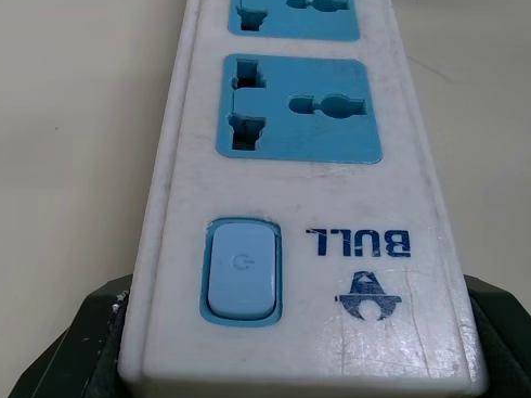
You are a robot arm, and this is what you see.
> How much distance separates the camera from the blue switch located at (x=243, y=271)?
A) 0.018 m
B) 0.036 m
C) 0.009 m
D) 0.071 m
D
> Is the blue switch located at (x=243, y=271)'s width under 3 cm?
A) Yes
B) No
A
